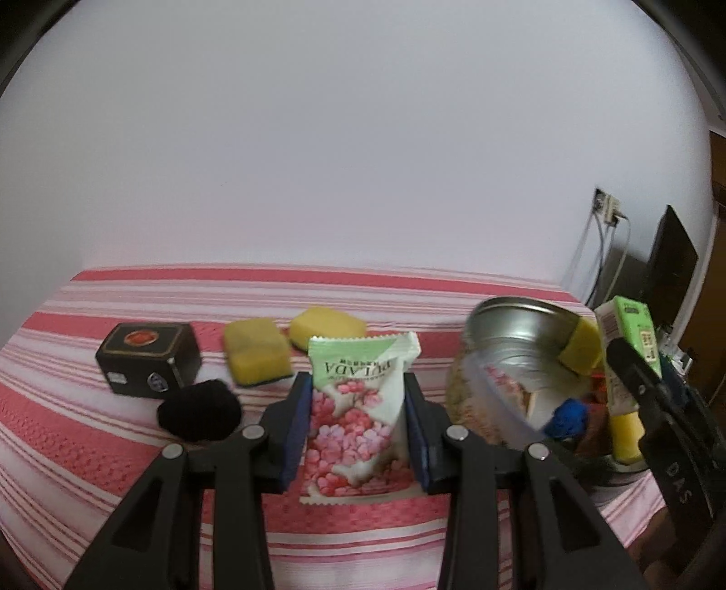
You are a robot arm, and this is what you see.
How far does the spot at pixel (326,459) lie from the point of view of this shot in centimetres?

9.8 centimeters

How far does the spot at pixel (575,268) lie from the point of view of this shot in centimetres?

65.0 centimeters

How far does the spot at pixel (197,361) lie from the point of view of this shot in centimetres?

23.2 centimeters

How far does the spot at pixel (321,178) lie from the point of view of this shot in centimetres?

43.6 centimeters

